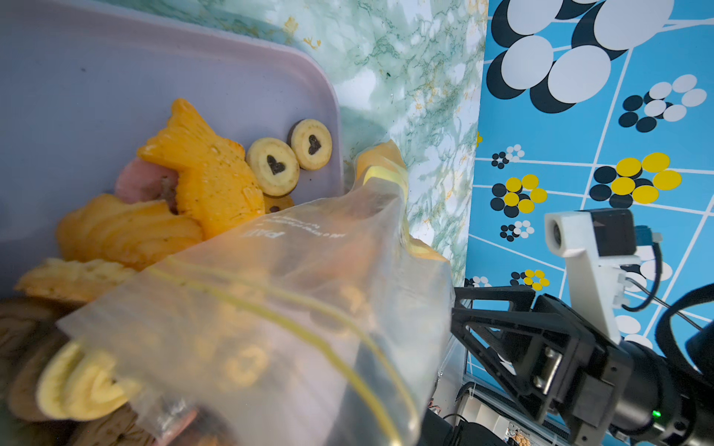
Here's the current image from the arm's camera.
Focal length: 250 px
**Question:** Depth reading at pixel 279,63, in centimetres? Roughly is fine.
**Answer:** 14 cm.

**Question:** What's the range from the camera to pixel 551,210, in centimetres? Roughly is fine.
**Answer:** 48 cm.

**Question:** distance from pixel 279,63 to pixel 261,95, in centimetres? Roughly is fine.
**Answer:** 2 cm.

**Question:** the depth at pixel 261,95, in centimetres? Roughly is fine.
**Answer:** 14 cm.

